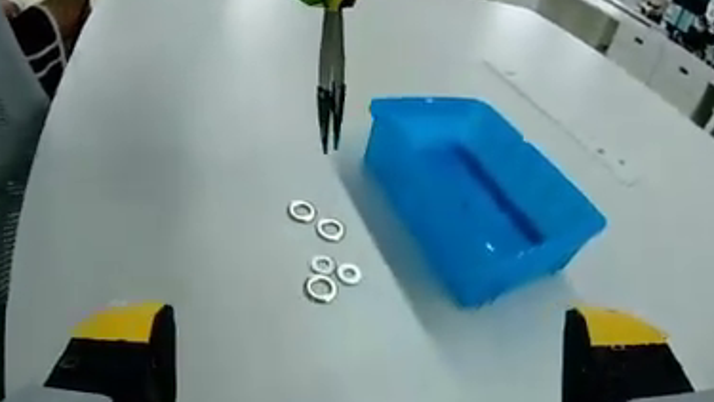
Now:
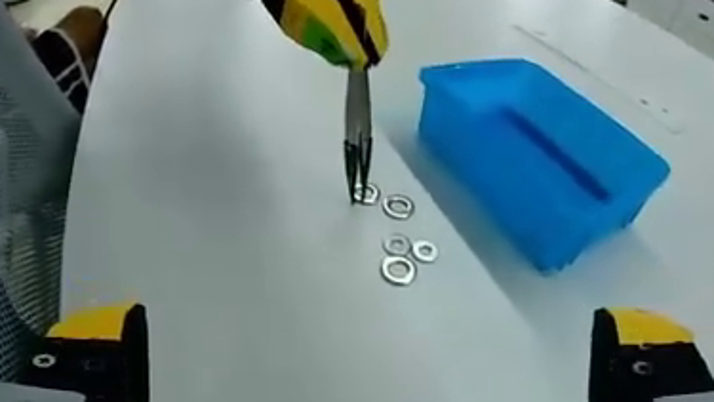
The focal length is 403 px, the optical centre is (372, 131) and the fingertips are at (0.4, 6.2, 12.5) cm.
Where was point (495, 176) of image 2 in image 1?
[428, 211]
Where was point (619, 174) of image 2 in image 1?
[556, 221]
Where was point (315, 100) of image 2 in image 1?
[272, 112]
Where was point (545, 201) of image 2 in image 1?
[471, 241]
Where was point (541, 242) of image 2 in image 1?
[465, 278]
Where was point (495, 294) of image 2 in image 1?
[412, 322]
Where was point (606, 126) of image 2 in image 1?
[548, 174]
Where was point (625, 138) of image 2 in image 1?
[565, 187]
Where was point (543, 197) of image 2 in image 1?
[469, 237]
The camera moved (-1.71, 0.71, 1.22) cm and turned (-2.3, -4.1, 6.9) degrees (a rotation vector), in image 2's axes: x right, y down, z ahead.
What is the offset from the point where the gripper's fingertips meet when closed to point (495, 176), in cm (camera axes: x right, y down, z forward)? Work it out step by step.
Same point in image 1: (428, 211)
Lens distortion: too large to triangulate
Depth by eye ~ 24.1 cm
Right of the camera ~ 7.6 cm
Down from the camera ~ 2.8 cm
Offset = (right, down, depth) - fingertips = (7.6, 2.8, 24.1) - (0.4, 6.2, 12.5) = (7.2, -3.4, 11.6) cm
Is that point where the fingertips would close? no
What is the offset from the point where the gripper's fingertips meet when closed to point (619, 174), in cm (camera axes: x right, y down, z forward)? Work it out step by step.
Same point in image 1: (556, 221)
Lens distortion: too large to triangulate
Depth by eye ~ 26.1 cm
Right of the camera ~ 18.6 cm
Down from the camera ~ 3.2 cm
Offset = (right, down, depth) - fingertips = (18.6, 3.2, 26.1) - (0.4, 6.2, 12.5) = (18.2, -3.0, 13.6) cm
Is that point where the fingertips would close? no
